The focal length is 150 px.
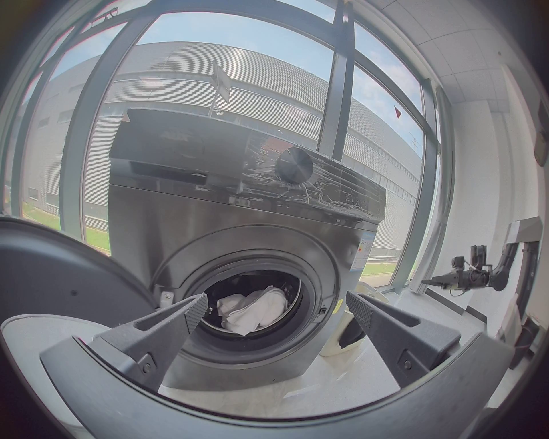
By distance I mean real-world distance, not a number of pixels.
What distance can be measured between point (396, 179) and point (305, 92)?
103.9 cm

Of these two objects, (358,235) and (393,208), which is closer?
(358,235)

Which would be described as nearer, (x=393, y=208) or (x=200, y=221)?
(x=200, y=221)

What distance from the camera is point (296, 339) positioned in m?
0.38

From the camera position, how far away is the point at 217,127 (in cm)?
19.7

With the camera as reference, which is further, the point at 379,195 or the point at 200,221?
the point at 379,195

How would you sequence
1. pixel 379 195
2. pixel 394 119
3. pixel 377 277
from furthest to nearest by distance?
pixel 377 277, pixel 394 119, pixel 379 195

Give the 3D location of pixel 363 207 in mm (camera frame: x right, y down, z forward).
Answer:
(209, -27, 321)

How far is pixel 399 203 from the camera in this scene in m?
1.14

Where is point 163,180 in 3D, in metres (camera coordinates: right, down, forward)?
(-0.164, -0.058, 0.186)

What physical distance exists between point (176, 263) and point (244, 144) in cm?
22.8

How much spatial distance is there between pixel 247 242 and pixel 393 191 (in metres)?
1.38

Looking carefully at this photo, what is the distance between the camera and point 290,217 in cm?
27.0

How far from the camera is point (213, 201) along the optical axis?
221 millimetres

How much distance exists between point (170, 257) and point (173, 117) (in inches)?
8.85

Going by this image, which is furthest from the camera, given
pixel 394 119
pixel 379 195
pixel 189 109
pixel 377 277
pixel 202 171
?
pixel 377 277

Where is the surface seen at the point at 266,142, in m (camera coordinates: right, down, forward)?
(-0.012, -0.123, 0.224)

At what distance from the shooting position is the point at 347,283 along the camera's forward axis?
38.3 cm

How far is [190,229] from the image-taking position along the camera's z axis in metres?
0.22

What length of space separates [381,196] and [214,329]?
593mm

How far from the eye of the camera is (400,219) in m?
1.18

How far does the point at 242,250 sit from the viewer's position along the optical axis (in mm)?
260

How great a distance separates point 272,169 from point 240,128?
8.4 centimetres
